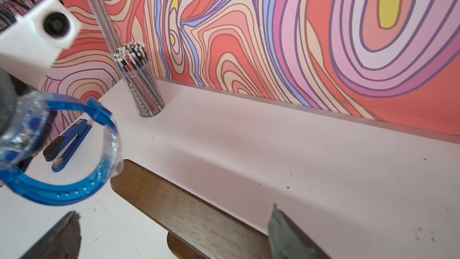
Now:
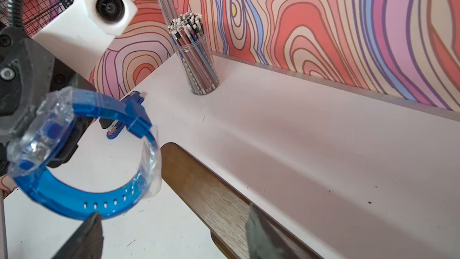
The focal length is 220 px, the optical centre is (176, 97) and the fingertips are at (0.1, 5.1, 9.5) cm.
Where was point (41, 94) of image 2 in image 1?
[13, 98]
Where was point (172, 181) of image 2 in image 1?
[128, 194]
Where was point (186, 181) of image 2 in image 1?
[141, 191]
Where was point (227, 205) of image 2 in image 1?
[179, 203]
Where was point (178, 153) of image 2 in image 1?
[132, 168]
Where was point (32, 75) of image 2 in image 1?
out of view
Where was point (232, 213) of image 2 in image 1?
[184, 210]
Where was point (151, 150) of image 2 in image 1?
[112, 135]
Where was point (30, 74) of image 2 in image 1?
out of view
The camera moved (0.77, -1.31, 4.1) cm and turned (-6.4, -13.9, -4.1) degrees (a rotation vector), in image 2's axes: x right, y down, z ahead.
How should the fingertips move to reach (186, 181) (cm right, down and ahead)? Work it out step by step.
Match in image 1: (141, 191)
Lens distortion: small
Corrected for the turn = (141, 191) rotated by (6.4, 13.9, 4.1) degrees = (190, 161)
Shift in y = 161 - 181 = -20 px
Pixels from centre = 161 - 97 = 64 px
Depth = (focal length × move down - pixels from centre × move ahead) / shift = (220 × (-1.31) - 64 × 4.1) / (-20) = (-288.2 - 262.4) / (-20) = -550.6 / (-20) = 27.5 cm
Right of the camera ≈ 1.3 cm
Down from the camera ≈ 9.8 cm
From the fingertips = (right, down, depth) - fingertips = (1.3, 9.8, 27.5) - (0.1, 5.1, 9.5) = (1.2, 4.7, 18.0) cm
Between the fingers? no
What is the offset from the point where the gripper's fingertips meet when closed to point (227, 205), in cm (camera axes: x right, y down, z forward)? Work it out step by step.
Match in image 1: (179, 203)
Lens distortion: small
Corrected for the turn = (179, 203) rotated by (6.4, 13.9, 4.1) degrees = (225, 178)
Shift in y = 178 - 205 = -27 px
Pixels from centre = 178 - 97 = 81 px
Depth = (focal length × move down - pixels from centre × move ahead) / shift = (220 × (-1.31) - 81 × 4.1) / (-27) = (-288.2 - 332.1) / (-27) = -620.3 / (-27) = 23.0 cm
Right of the camera ≈ 5.4 cm
Down from the camera ≈ 10.5 cm
From the fingertips = (right, down, depth) - fingertips = (5.4, 10.5, 23.0) - (0.1, 5.1, 9.5) = (5.3, 5.4, 13.5) cm
Between the fingers? no
